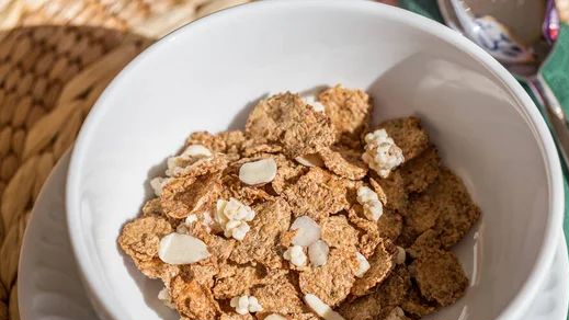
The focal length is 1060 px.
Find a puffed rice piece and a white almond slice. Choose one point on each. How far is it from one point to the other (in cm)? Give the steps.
Puffed rice piece: at (382, 152), depth: about 31.6 cm
White almond slice: at (182, 249), depth: about 30.2 cm
Offset in the image plane: about 6.4 cm
Depth offset = 31.6 - 30.2 = 1.4 cm
Straight-line distance = sqrt(offset in the image plane^2 + depth offset^2) = sqrt(6.4^2 + 1.4^2) = 6.6 cm
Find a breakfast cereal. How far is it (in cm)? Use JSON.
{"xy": [306, 240], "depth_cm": 30.6}
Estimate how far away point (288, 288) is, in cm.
30.3
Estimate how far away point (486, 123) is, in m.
0.317
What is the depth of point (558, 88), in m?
0.376
